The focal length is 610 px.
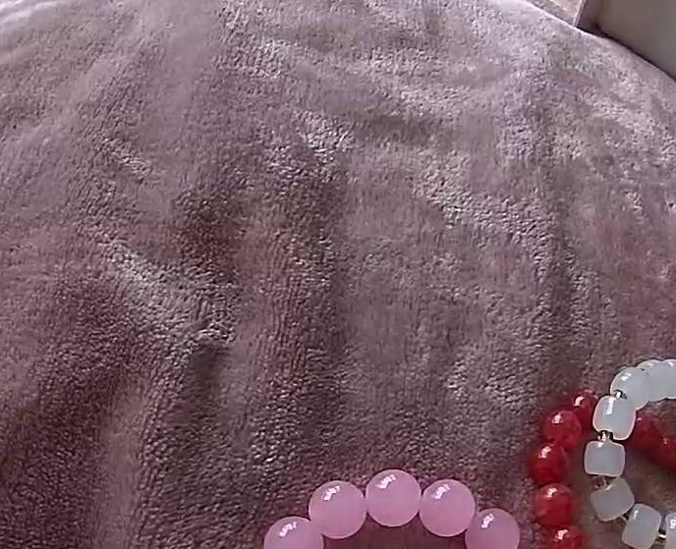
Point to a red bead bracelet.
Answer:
[564, 489]

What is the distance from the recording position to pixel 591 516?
0.404 feet

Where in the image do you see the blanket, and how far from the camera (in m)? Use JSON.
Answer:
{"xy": [235, 199], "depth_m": 0.155}

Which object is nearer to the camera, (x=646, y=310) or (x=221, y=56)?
(x=646, y=310)

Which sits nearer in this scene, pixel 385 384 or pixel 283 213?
pixel 385 384

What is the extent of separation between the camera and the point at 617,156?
0.201m

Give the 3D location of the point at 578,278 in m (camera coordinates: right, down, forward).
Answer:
(0.068, -0.002, 0.162)

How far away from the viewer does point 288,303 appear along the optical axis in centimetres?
13.9

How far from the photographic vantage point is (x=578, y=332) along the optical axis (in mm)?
151

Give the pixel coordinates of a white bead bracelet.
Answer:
(667, 381)

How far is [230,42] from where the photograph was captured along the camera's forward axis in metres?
0.200

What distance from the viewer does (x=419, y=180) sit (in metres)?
0.172

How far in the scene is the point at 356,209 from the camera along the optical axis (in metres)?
0.161

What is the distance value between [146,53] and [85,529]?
0.159 metres

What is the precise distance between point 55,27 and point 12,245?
0.118 metres

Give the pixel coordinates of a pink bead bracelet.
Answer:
(338,509)

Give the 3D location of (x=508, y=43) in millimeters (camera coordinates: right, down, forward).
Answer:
(72, -98, 231)

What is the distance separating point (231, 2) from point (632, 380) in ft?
0.626

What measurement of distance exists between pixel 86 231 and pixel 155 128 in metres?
0.044

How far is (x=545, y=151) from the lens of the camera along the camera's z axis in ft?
0.628

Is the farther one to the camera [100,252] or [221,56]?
[221,56]
